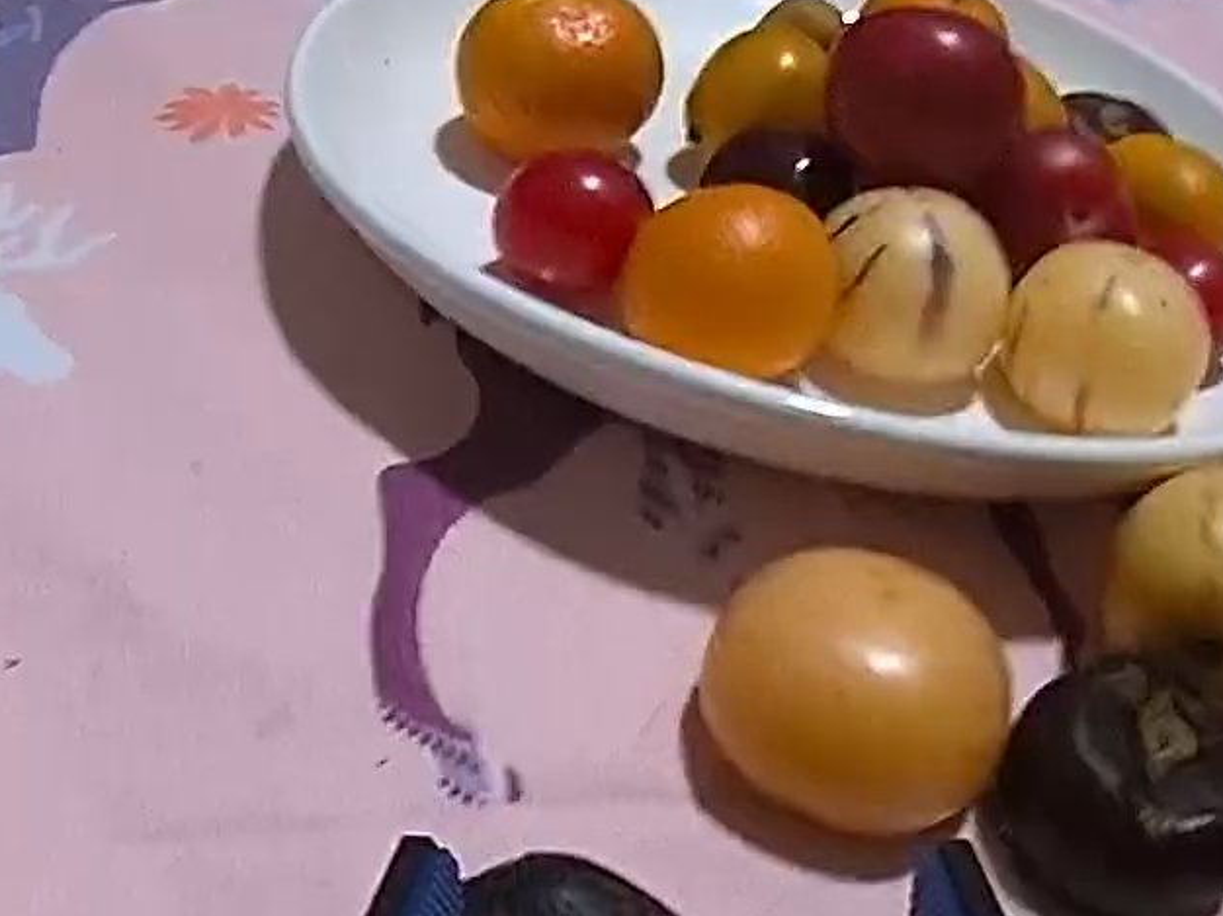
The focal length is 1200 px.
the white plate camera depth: 258 millimeters.
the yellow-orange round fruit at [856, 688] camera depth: 154 millimeters.
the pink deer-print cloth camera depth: 175 millimeters.
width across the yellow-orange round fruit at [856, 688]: 43 millimeters.
